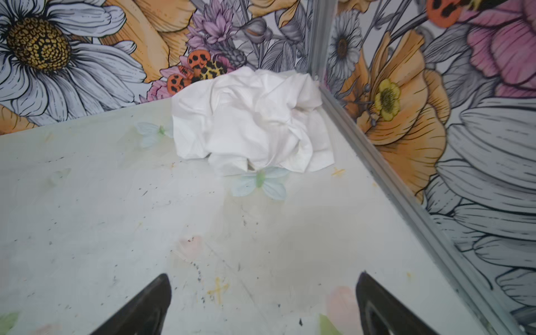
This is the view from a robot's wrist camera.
approach-axis distance from the jaw tips to the white cloth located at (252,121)	19.5 centimetres
the white cloth lateral side relative to the gripper	left
wrist-cam vertical offset from the gripper's centerline to the white cloth	up: 3.5 centimetres
